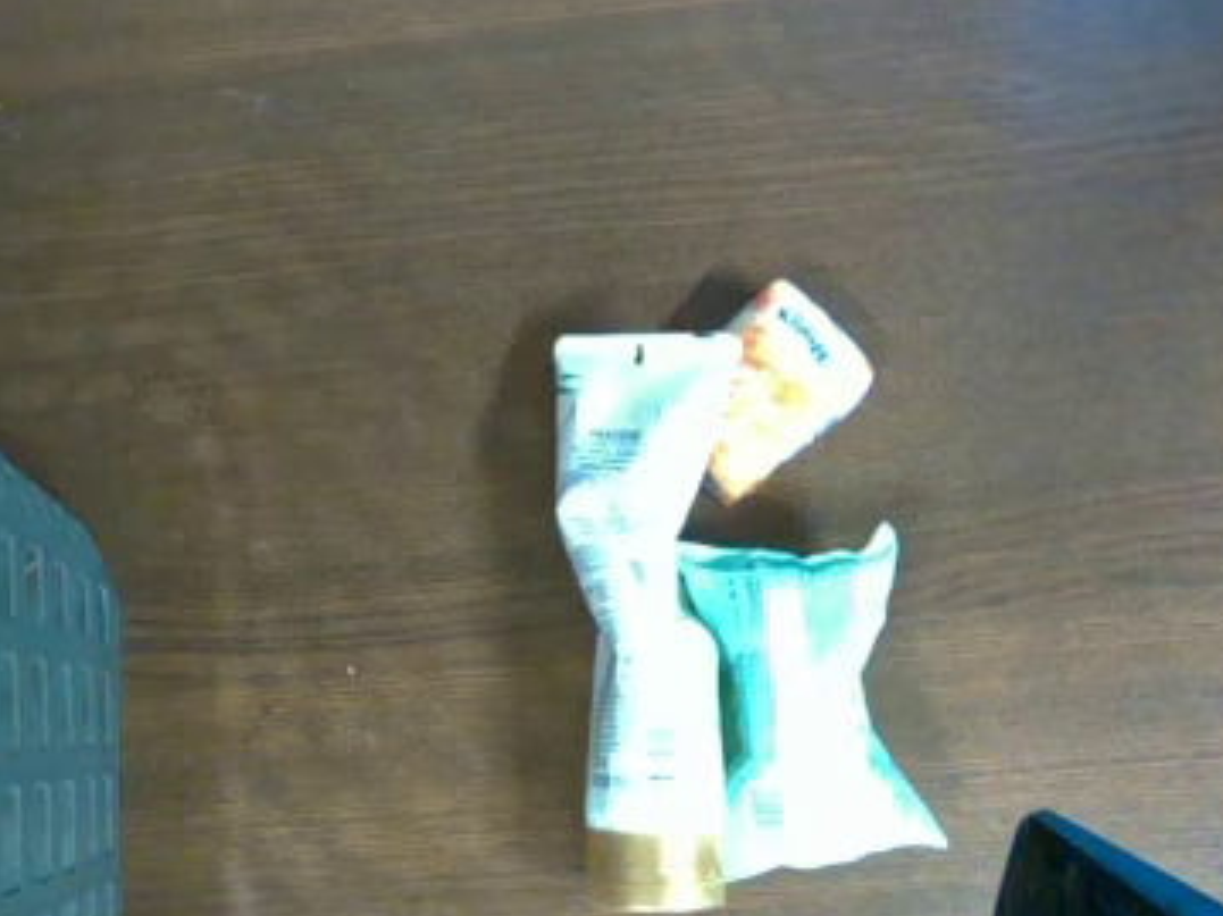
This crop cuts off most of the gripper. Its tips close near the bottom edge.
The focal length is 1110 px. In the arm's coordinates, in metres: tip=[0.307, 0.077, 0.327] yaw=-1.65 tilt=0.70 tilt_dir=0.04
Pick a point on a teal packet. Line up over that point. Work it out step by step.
Teal packet: pixel (792, 611)
Where the gripper would land: (544, 789)
Error right in the picture ≈ 0.086 m
Error up in the picture ≈ 0.061 m
Picture right, in the arm's axes = (cos(yaw), sin(yaw)) = (cos(-1.65), sin(-1.65)) = (-0.079, -0.997)
Picture up, in the arm's axes = (-sin(yaw), cos(yaw)) = (0.997, -0.079)
Move = error right × picture right + error up × picture up = 0.086 × (-0.079, -0.997) + 0.061 × (0.997, -0.079) = (0.054, -0.091) m
Goal = tip + move = (0.307, 0.077) + (0.054, -0.091) = (0.361, -0.014) m
Length of the move = √(0.054² + (-0.091)²) = 0.106 m
Already lined up (within 0.02 m)? 0.106 ≥ 0.02, so no
